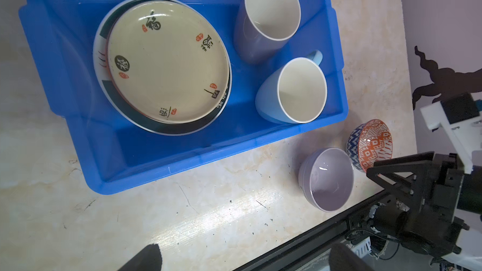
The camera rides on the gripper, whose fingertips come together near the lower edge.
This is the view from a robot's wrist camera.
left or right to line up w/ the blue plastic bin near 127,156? Pretty sure it's left.
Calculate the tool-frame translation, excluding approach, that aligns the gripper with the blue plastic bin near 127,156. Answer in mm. You'd move 166 millimetres to the left and 33 millimetres down.
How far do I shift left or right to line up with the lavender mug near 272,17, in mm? 54 millimetres to the right, approximately.
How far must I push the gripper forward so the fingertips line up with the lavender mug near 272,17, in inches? Roughly 12.2 inches ahead of the tips.
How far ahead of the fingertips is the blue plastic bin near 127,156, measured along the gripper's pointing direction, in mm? 175 millimetres.
